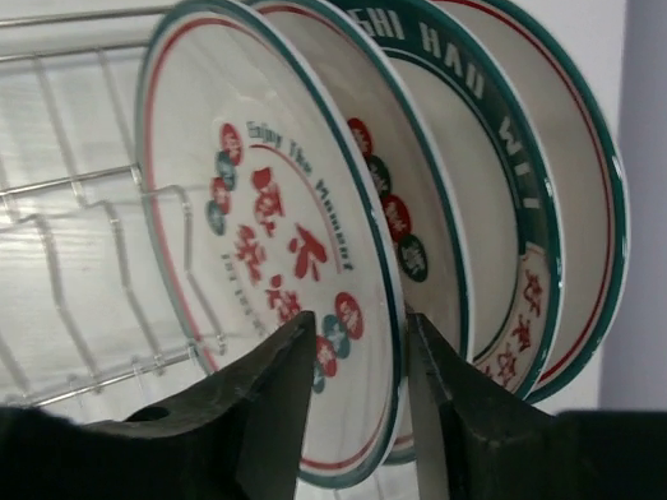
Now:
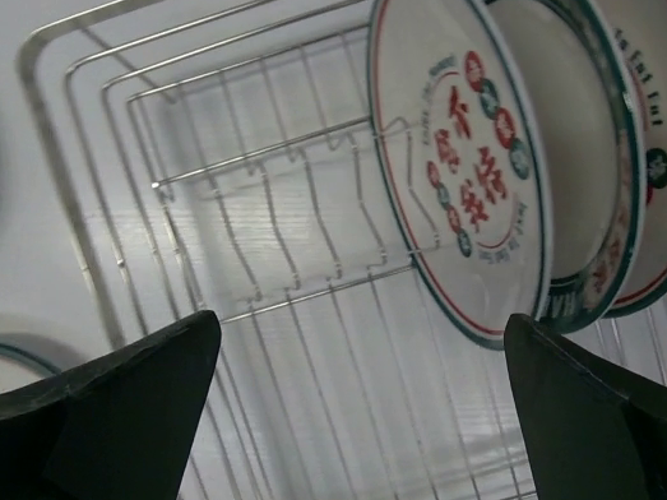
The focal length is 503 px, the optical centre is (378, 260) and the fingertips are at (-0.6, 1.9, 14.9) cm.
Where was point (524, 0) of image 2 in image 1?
[422, 70]
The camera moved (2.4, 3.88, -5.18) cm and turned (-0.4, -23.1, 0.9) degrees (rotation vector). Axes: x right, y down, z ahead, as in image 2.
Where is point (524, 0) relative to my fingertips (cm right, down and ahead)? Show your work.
Match in image 1: (422, 70)
Lens distortion: small
Corrected for the turn = (422, 70) rotated by (0.4, 23.1, -0.9) degrees = (643, 39)
Parallax in x = 643 − 524 = 119 px
Pixels from centre = 643 − 378 = 265 px
Depth = (focal length × move right − pixels from centre × move ahead) ÷ parallax = (503 × 2.4 − 265 × (-5.18)) ÷ 119 = (1207.2 − (-1372.7)) ÷ 119 = 2579.9 ÷ 119 = 21.7 cm
Right of the camera ≈ 6.4 cm
Down from the camera ≈ -11.4 cm
Offset = (right, down, depth) − fingertips = (6.4, -11.4, 21.7) − (-0.6, 1.9, 14.9) = (7.0, -13.3, 6.8) cm
Between the fingers? no
